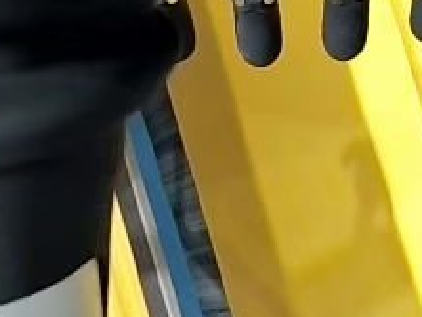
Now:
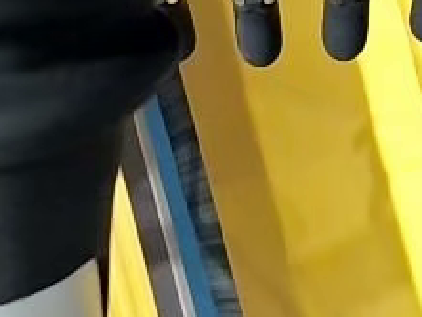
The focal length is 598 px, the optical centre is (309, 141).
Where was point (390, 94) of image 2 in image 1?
[380, 78]
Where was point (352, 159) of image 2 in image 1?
[343, 149]
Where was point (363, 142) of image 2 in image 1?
[354, 130]
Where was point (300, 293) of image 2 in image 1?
[294, 294]
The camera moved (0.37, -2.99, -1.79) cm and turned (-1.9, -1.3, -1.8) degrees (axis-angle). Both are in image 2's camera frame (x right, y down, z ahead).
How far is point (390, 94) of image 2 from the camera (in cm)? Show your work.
Same point in image 1: (380, 78)
Lens distortion: small
Corrected for the turn = (380, 78) rotated by (1.9, 1.3, 1.8) degrees = (396, 60)
Disparity in y = 60 - 94 = -34 px
Pixels from centre = 60 - 141 = -81 px
Depth = (focal length × move down - pixels from centre × move ahead) / disparity = (598 × (-2.99) - (-81) × (-1.79)) / (-34) = (-1788.02 - 144.99) / (-34) = -1933.01 / (-34) = 56.9 cm
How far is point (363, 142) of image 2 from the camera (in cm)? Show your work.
Same point in image 1: (354, 130)
Lens distortion: small
Corrected for the turn = (354, 130) rotated by (1.9, 1.3, 1.8) degrees = (368, 112)
Disparity in y = 112 - 142 = -30 px
Pixels from centre = 112 - 141 = -29 px
Depth = (focal length × move down - pixels from centre × move ahead) / disparity = (598 × (-2.99) - (-29) × (-1.79)) / (-30) = (-1788.02 - 51.91) / (-30) = -1839.93 / (-30) = 61.3 cm
